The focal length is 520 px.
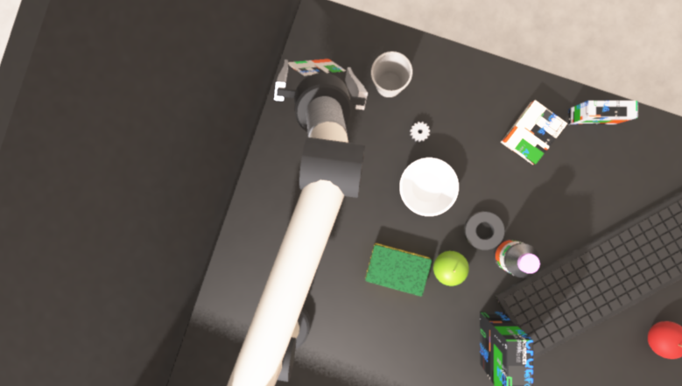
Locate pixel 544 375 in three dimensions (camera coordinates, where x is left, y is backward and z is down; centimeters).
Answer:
(-36.5, -93.1, 32.8)

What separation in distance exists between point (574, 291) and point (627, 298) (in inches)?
3.46

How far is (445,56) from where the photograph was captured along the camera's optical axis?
3.087 ft

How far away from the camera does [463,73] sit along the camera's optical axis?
939mm

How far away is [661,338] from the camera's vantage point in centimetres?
87.5

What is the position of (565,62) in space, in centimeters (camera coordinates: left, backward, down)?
(-67.2, -156.9, -39.2)

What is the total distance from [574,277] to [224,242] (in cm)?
63.1

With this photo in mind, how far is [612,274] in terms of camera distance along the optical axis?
0.91 metres

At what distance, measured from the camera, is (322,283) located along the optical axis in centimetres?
95.2

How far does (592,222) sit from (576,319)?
17.2 centimetres

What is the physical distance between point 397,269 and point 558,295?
284mm

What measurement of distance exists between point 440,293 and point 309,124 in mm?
441

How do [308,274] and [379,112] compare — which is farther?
[379,112]

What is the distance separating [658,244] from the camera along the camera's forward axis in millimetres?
905

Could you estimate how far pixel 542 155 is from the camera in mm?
906

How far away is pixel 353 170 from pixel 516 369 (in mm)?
413

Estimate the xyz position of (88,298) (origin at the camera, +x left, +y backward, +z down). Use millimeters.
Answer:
(284, -576, 118)

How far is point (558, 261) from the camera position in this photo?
3.012ft

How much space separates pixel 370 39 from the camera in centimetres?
94.8

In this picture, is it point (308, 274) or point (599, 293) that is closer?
point (308, 274)
